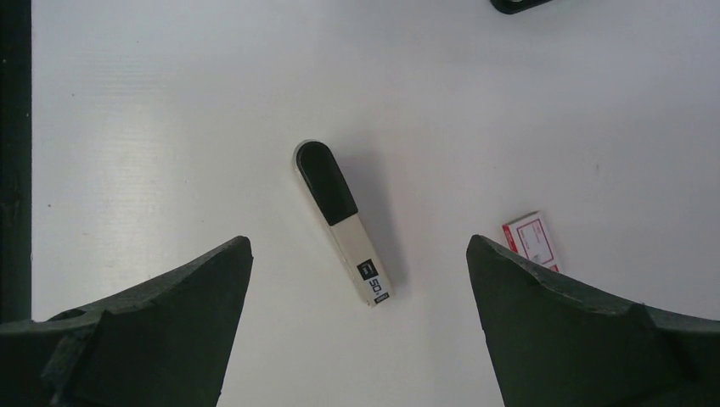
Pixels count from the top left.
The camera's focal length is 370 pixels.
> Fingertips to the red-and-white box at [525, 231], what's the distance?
25.0 cm
